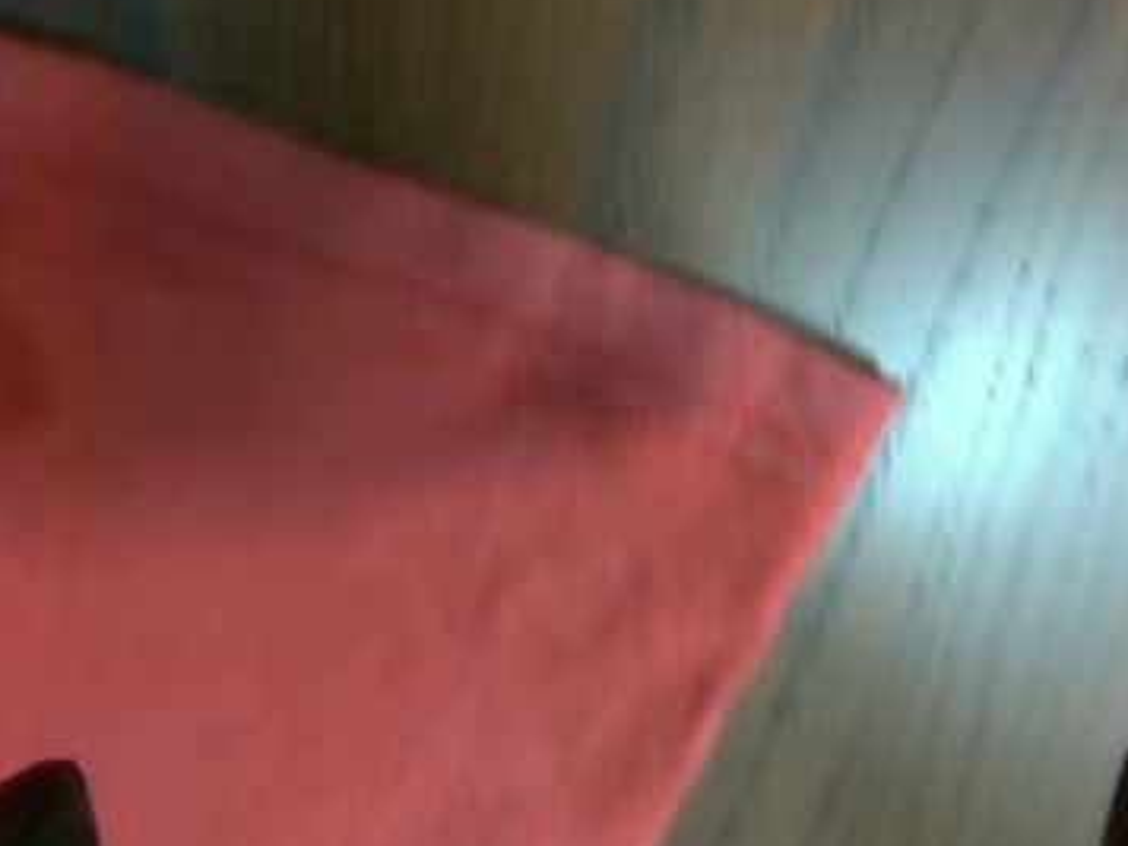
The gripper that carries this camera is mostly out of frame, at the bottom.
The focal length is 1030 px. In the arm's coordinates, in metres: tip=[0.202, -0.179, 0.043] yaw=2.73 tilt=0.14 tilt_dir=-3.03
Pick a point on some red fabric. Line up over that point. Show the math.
Red fabric: at (163, 457)
Spot straight below the gripper: (546, 561)
Gap right in the image ≈ -0.051 m
Gap up in the image ≈ 0.018 m
Image right, in the arm's axes = (cos(yaw), sin(yaw)) = (cos(2.73), sin(2.73)) = (-0.916, 0.400)
Image up, in the arm's axes = (-sin(yaw), cos(yaw)) = (-0.400, -0.916)
Move = gap right * image right + gap up * image up = -0.051 * (-0.916, 0.400) + 0.018 * (-0.400, -0.916) = (0.040, -0.037) m
Target = tip + move = (0.202, -0.179) + (0.040, -0.037) = (0.242, -0.216) m
Distance to move = sqrt(0.040^2 + (-0.037)^2) = 0.054 m
Lined up before moving (within 0.02 m)? 0.054 >= 0.02, so no
